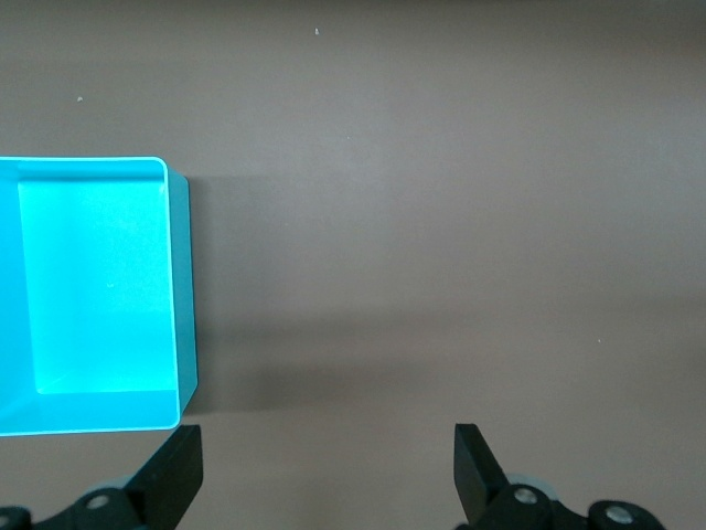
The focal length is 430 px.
What's the as-the-crow-flies distance from pixel <221, 23> to pixel <321, 493> in centimeters? Leave out the unit.
67.6
Who is nearer to the camera, pixel <321, 493> or pixel <221, 23>?
pixel <221, 23>
How far is the bin at pixel <182, 286> from where the picture was taken in centimeters? Leave out the unit.
54.2
Estimate how far the bin at pixel <182, 286> lies from pixel <46, 41> in the physical scene. Answer in centimeters. Leave out the unit.
36.1
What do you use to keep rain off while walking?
An umbrella or a raincoat
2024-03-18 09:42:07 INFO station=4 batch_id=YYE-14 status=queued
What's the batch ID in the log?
YYE-14
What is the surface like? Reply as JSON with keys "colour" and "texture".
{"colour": "grey-brown", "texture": "smooth"}
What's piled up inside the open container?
Nothing, it's empty.
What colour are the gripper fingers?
Black
